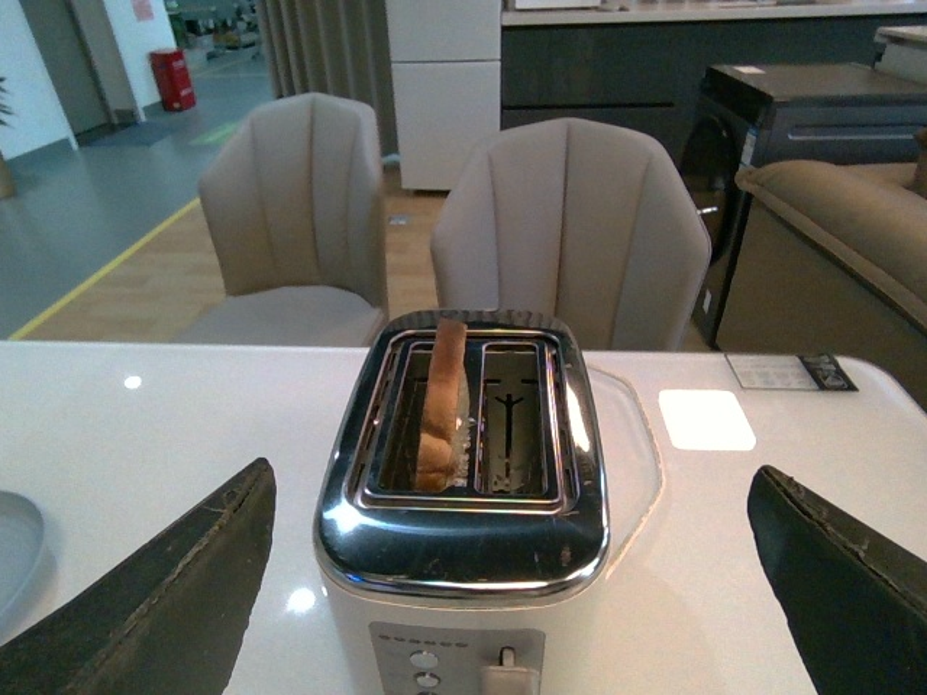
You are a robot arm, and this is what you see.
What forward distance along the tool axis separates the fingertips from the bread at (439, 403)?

That'd be 193 mm.

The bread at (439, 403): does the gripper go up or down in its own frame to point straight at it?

It's down.

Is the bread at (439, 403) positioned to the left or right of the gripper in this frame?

I'm going with left.

